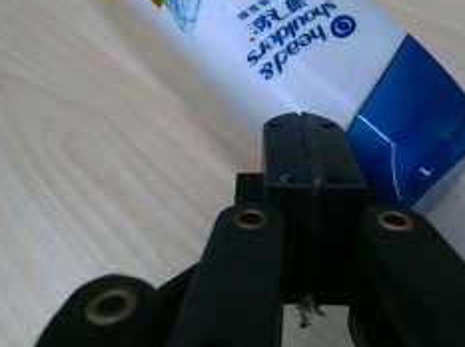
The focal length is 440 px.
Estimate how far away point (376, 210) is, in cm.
7.3
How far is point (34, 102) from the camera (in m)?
0.176
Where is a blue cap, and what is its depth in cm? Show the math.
Position in the image: (416, 130)
Edge pixels: (374, 90), (446, 173)
Span in the image = √((446 − 374)² + (173 − 90)²) = 110 px
Physical span ≈ 2.2 cm
Depth = focal length × physical span ÷ span in the image = 440 × 2.2 ÷ 110 = 8.8 cm
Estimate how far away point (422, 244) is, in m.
0.064
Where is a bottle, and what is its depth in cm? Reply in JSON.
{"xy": [292, 42], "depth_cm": 12.5}
